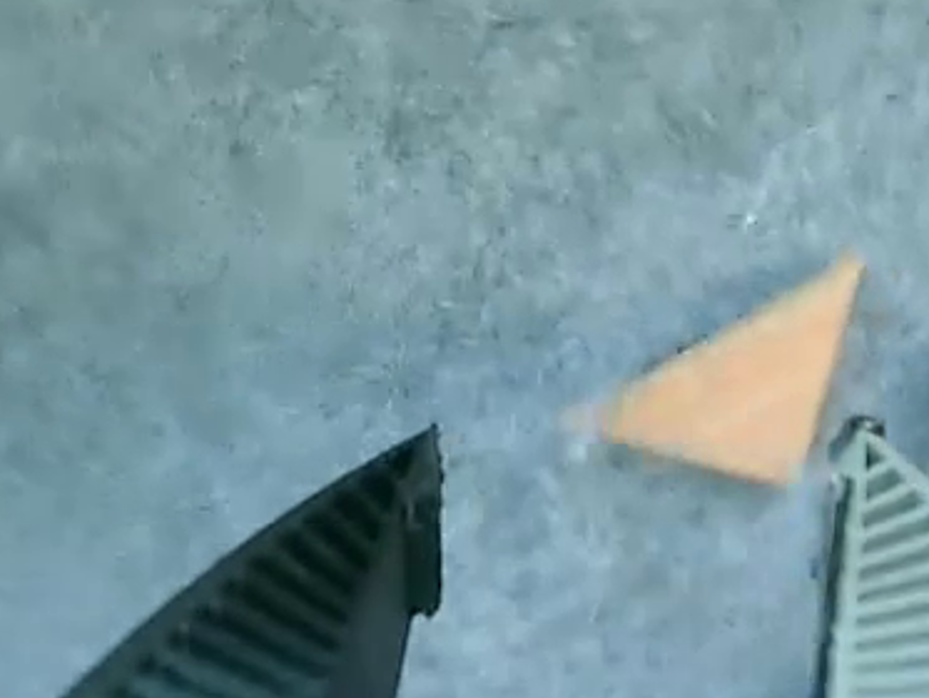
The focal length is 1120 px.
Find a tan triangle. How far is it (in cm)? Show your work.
Position in the image: (738, 392)
Endpoints: (713, 337), (795, 477)
Span in the image = sqrt((795 - 713)**2 + (477 - 337)**2) = 162 px
True span ~ 2.4 cm
Distance from the camera = focal length * true span / span in the image = 1120 * 2.4 / 162 = 16.6 cm
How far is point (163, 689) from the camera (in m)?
0.086
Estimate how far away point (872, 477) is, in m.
0.109
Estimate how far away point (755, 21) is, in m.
0.163
